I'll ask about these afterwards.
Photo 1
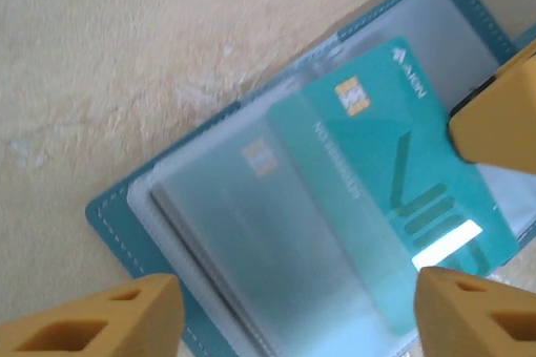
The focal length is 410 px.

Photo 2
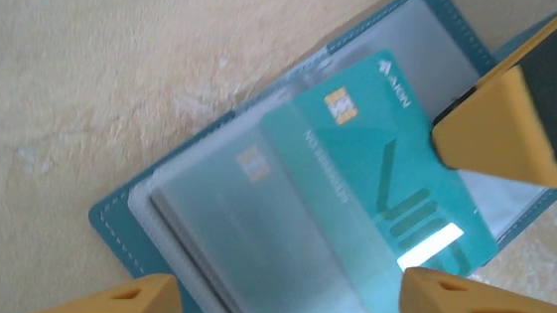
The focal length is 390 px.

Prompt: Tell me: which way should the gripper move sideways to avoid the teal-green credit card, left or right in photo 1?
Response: left

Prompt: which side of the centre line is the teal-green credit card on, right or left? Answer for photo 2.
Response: right

